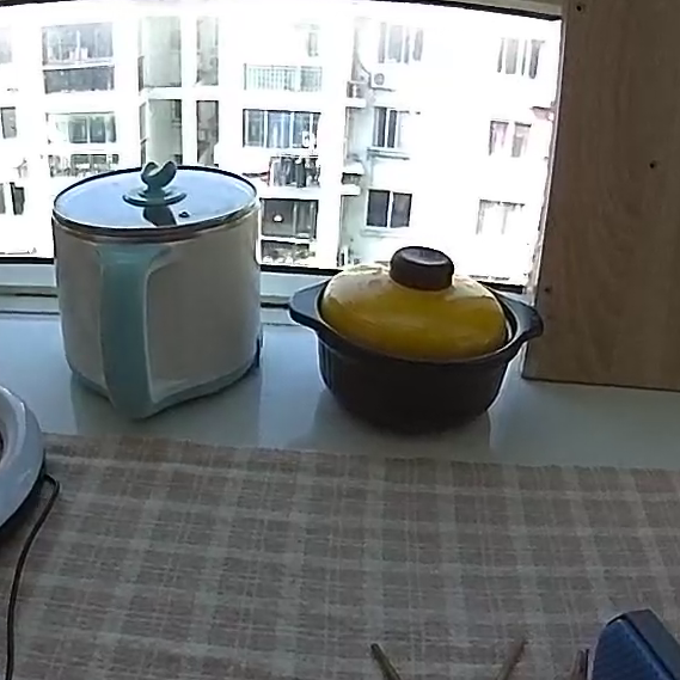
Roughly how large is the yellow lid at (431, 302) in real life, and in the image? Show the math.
True size ≈ 14.2 cm
Edges: (320, 302), (500, 302)
Size in the image = 500 - 320 = 180 px
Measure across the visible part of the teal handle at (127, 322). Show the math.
True size ≈ 12.3 cm
Edges: (123, 414), (132, 245)
Size in the image = √((132 - 123)² + (414 - 245)²) = 169 px
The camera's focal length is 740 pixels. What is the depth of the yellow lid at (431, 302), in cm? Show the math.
Depth = focal length · true size / size in the image = 740 · 14.2 / 180 = 58.4 cm
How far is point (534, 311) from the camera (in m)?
0.577
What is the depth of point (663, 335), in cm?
60.7
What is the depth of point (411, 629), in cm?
40.4
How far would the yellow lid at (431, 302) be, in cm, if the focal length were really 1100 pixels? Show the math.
Depth = focal length · true size / size in the image = 1100 · 14.2 / 180 = 86.8 cm
